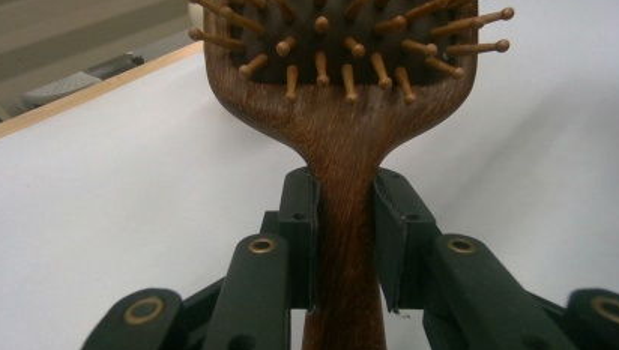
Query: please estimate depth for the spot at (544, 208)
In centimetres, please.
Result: ~18.5 cm
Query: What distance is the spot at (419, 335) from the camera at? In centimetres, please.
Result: ~14.6 cm
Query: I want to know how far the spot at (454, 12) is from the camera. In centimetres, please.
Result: ~8.6 cm
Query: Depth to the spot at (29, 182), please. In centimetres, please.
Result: ~26.6 cm
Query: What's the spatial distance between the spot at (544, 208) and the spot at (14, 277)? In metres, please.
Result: ~0.319 m
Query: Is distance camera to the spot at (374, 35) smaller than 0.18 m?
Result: Yes
